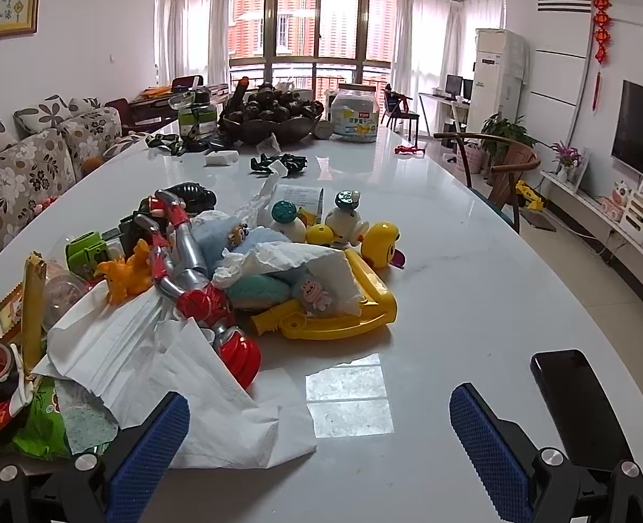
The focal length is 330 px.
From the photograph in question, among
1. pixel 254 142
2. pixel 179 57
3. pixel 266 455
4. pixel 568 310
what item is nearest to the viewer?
pixel 266 455

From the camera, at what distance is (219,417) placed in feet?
0.438

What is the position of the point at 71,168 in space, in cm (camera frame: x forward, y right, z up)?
(151.7, -153.8, 64.4)

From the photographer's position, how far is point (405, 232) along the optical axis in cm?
37.1

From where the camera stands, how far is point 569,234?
2195 mm

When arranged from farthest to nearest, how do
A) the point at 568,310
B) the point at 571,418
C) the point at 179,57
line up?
the point at 179,57
the point at 568,310
the point at 571,418

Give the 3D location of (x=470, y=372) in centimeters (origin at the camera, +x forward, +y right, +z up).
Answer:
(20.1, 10.5, -7.5)

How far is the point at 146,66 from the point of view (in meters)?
2.712

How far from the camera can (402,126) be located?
3920 mm

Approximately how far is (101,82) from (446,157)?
144.89 inches

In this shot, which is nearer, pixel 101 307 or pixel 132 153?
pixel 101 307

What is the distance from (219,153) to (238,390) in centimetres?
53.3

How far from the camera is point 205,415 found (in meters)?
0.131

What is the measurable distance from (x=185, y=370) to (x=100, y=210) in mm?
415

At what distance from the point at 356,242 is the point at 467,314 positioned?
0.119 meters

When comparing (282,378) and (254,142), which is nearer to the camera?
(282,378)

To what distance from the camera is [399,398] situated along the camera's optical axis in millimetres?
182

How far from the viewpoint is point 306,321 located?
21.3 cm

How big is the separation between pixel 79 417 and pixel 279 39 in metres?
4.735

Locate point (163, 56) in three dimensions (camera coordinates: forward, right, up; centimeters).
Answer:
(303.0, -188.1, 259.1)

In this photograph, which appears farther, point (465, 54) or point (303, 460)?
point (465, 54)

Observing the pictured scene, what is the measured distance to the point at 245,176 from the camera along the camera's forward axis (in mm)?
516

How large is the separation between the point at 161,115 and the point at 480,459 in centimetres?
334.8
